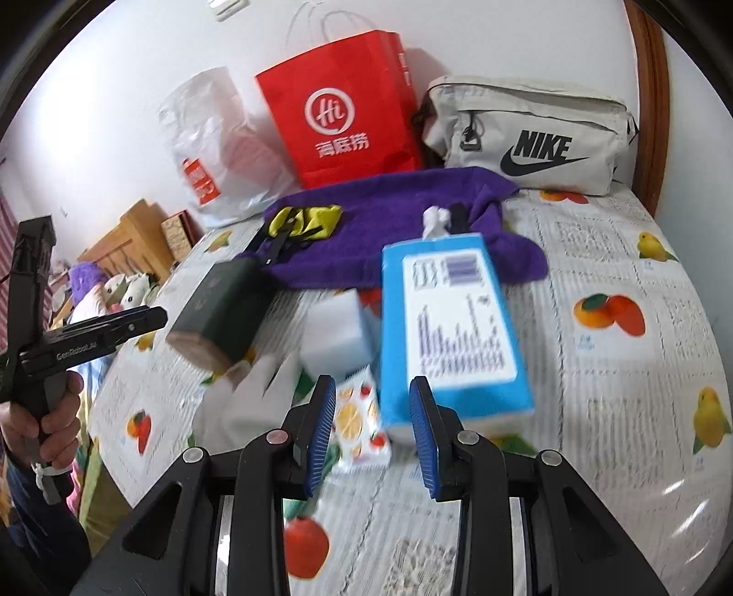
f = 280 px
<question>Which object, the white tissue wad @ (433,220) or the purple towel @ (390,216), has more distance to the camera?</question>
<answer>The purple towel is more distant.</answer>
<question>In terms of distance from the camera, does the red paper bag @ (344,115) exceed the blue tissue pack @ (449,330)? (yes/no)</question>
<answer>yes</answer>
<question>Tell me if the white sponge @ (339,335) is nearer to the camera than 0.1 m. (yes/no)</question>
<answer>no</answer>
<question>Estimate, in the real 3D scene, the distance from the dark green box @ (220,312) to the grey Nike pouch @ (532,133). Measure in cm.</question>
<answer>Approximately 45 cm.</answer>
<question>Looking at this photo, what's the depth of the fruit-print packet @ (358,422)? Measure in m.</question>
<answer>That's 0.17 m.</answer>
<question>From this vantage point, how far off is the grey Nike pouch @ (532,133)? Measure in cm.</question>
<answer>I'd say 29 cm.</answer>
